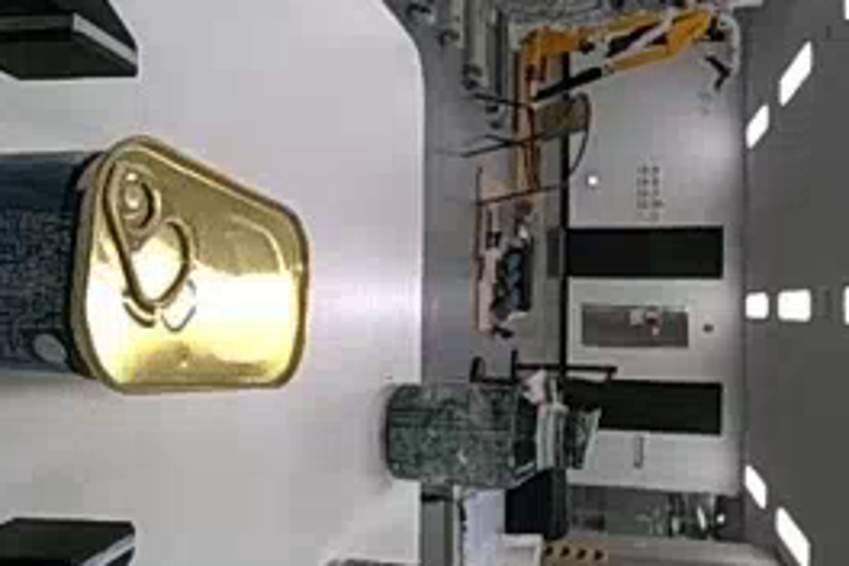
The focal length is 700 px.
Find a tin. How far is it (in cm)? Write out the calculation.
Location: (107, 268)
Edges: (106, 152), (106, 381)
Span in pixels = 381 - 152 = 229 px
Physical span ≈ 4.7 cm
Distance = focal length · physical span / span in pixels = 700 · 4.7 / 229 = 14.4 cm
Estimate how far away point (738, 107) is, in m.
7.800
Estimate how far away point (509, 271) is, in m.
5.516
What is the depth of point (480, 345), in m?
4.913
